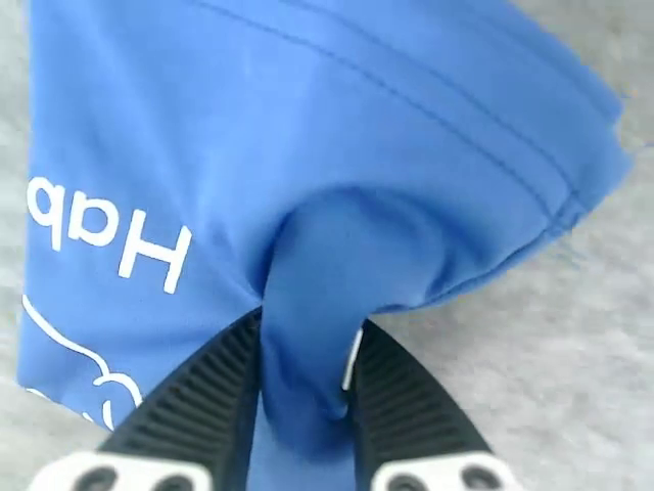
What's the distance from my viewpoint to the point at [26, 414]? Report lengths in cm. roughly 18.5 centimetres
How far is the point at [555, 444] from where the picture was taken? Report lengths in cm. roughly 19.9 centimetres
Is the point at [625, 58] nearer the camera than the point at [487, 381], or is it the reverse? the point at [625, 58]
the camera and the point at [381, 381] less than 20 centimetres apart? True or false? true
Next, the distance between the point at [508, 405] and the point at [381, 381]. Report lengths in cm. roughly 11.4 centimetres
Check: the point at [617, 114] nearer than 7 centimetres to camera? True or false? false
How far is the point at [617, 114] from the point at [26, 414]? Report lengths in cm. roughly 24.3 centimetres
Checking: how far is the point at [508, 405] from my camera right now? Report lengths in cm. roughly 19.1 centimetres
